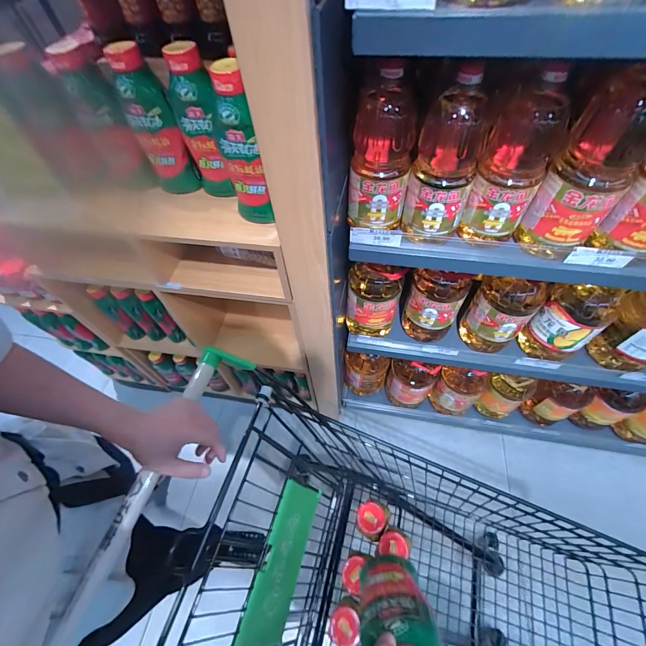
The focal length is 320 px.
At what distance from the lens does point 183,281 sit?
73.7 cm

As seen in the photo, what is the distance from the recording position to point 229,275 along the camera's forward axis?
747 millimetres

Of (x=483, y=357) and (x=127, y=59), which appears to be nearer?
(x=127, y=59)

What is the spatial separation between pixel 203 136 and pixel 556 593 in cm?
116.1

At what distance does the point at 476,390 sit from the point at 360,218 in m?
0.801

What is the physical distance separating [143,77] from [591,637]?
1.312 meters

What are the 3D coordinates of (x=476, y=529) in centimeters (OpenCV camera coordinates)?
(37.4, 50.4, 77.5)

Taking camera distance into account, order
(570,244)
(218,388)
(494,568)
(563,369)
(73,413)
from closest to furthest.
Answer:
(73,413) → (570,244) → (494,568) → (563,369) → (218,388)

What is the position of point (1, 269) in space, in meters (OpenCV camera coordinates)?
(-0.869, -0.144, 0.862)

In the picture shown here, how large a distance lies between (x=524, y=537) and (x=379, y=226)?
77.0 centimetres

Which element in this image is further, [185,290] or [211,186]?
[185,290]

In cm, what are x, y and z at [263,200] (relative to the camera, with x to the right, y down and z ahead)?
(-10.6, -21.7, 56.5)

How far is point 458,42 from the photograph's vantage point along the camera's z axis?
35.0 cm

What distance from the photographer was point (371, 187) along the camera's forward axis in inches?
22.23

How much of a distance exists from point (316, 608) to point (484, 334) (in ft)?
2.555

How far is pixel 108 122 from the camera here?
1.934 ft

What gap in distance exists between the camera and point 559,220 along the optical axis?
0.547m

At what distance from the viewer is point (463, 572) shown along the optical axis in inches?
28.81

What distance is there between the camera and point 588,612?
0.648 meters

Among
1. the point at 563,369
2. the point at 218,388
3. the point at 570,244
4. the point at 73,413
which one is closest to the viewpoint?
the point at 73,413

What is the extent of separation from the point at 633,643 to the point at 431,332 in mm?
696

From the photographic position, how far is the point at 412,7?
35.2cm

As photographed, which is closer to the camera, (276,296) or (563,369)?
(276,296)
